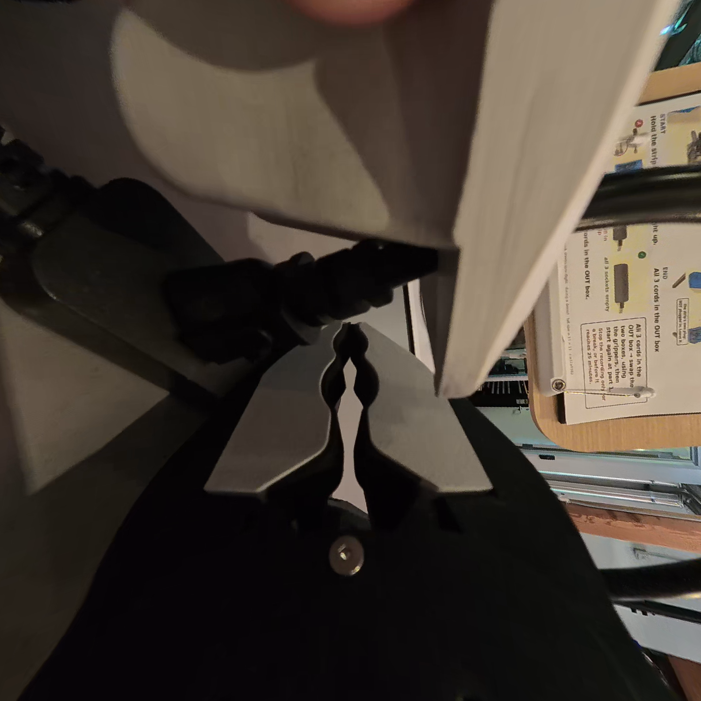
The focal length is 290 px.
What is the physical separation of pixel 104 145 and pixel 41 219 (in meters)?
0.04

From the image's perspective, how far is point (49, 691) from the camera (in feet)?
0.13

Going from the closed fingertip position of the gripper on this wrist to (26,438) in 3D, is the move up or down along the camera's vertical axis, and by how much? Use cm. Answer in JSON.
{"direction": "down", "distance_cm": 2.7}

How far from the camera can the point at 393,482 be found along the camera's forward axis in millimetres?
68

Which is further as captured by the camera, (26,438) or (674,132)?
(674,132)

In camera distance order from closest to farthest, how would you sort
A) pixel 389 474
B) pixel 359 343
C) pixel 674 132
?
pixel 389 474
pixel 359 343
pixel 674 132

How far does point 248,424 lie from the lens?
81 mm

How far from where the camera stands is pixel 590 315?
280mm

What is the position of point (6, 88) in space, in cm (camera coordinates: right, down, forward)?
(-8.3, -6.3, 7.1)

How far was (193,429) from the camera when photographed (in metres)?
0.11

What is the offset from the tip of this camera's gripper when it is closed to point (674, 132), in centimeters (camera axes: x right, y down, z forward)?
(28.6, -18.6, 11.3)

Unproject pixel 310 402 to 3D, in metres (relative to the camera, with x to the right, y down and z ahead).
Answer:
(-0.012, 0.016, 0.089)

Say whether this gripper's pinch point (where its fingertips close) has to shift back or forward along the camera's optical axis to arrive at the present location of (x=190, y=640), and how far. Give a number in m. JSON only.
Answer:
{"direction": "back", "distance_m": 0.104}

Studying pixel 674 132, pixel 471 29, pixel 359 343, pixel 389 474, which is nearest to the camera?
pixel 471 29

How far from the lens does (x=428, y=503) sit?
6.2 cm

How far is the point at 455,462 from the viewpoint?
0.07 meters

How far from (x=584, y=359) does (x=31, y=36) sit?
382mm

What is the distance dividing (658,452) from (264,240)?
16.012 feet

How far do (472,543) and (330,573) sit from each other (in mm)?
25

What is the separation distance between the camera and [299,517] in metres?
0.07

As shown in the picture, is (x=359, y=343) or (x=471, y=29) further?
(x=359, y=343)

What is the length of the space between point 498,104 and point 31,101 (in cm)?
11.3

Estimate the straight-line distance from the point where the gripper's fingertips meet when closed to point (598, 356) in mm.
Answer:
277

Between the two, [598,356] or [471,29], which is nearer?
[471,29]

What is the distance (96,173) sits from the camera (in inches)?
3.39

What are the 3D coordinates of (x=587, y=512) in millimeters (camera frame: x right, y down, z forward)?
(1875, 1283, 2325)

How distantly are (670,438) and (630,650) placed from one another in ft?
1.21
